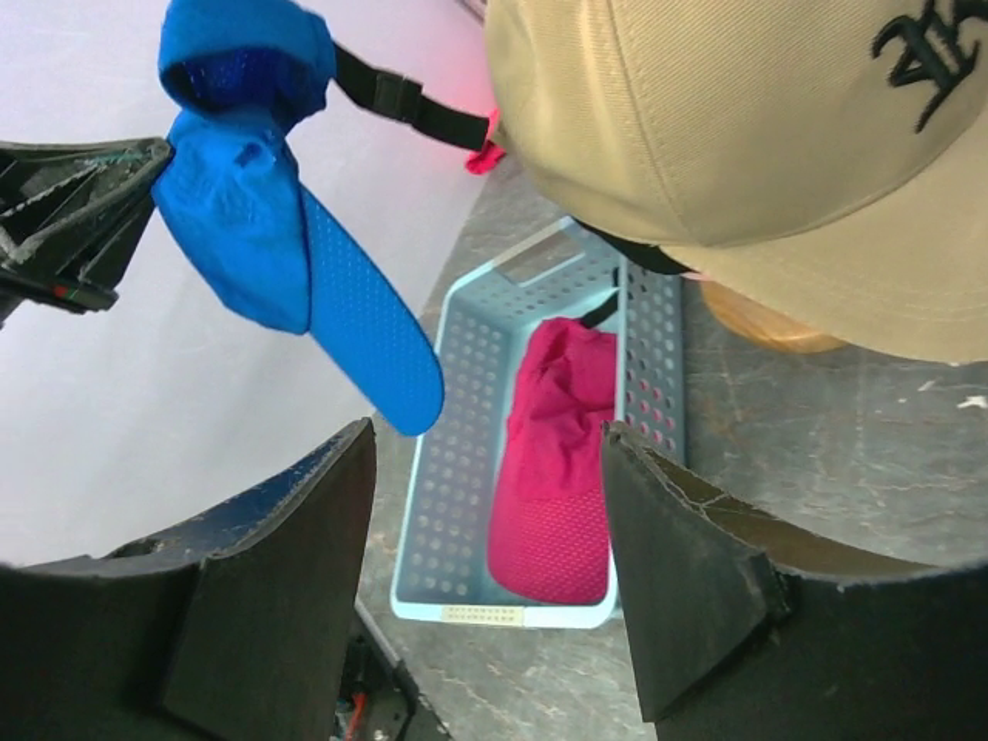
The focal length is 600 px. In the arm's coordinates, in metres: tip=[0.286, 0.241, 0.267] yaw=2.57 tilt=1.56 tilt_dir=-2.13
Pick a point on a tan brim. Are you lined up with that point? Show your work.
Tan brim: at (889, 278)
Going straight down, the gripper lands at: (872, 629)
Offset right in the picture ≈ 0.085 m
Offset up in the picture ≈ 0.086 m
Picture right, in the arm's axes = (cos(yaw), sin(yaw)) = (cos(2.57), sin(2.57)) = (-0.841, 0.541)
Picture up, in the arm's axes = (-sin(yaw), cos(yaw)) = (-0.541, -0.841)
Move = offset right · picture right + offset up · picture up = 0.085 · (-0.841, 0.541) + 0.086 · (-0.541, -0.841) = (-0.118, -0.026) m
New position = tip + move = (0.286, 0.241) + (-0.118, -0.026) = (0.168, 0.215) m
Length of the move = √((-0.118)² + (-0.026)²) = 0.121 m
Lined up (within 0.02 m)? 0.121 ≥ 0.02, so no
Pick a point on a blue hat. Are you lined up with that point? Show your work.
Blue hat: at (249, 65)
Going straight down, the gripper lands at: (872, 629)
Offset right in the picture ≈ -0.077 m
Offset up in the picture ≈ 0.203 m
Picture right, in the arm's axes = (cos(yaw), sin(yaw)) = (cos(2.57), sin(2.57)) = (-0.841, 0.541)
Picture up, in the arm's axes = (-sin(yaw), cos(yaw)) = (-0.541, -0.841)
Move = offset right · picture right + offset up · picture up = -0.077 · (-0.841, 0.541) + 0.203 · (-0.541, -0.841) = (-0.045, -0.212) m
New position = tip + move = (0.286, 0.241) + (-0.045, -0.212) = (0.241, 0.029) m
Length of the move = √((-0.045)² + (-0.212)²) = 0.217 m
Lined up (within 0.02 m)? 0.217 ≥ 0.02, so no
